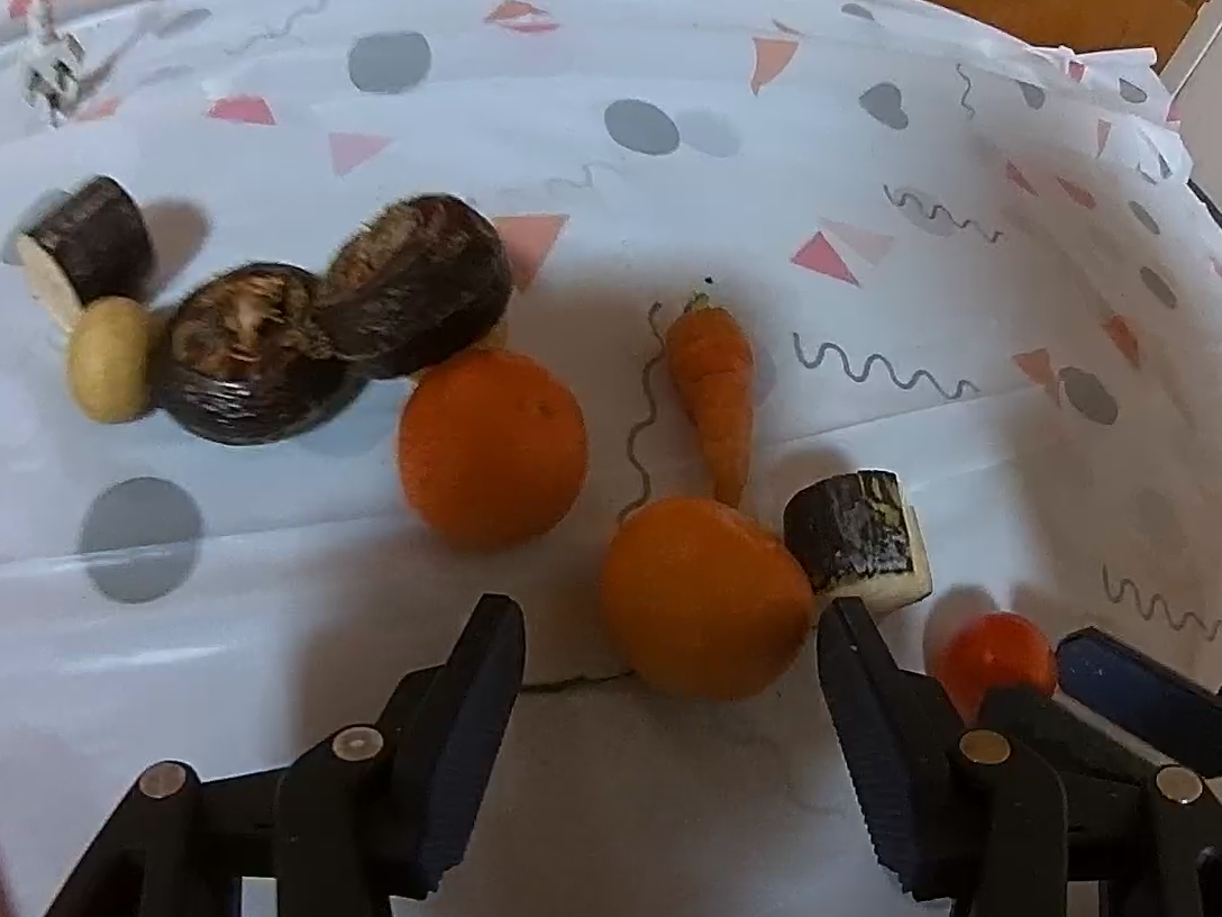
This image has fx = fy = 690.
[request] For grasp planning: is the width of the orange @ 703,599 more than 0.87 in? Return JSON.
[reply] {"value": true}
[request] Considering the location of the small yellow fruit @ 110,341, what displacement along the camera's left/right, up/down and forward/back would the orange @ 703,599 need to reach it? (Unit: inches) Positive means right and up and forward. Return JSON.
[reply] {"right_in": -5.1, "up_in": 1.9, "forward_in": -0.1}
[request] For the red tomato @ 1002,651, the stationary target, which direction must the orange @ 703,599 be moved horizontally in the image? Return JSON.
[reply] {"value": "right"}
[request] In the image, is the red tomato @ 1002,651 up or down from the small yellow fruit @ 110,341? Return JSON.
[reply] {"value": "down"}
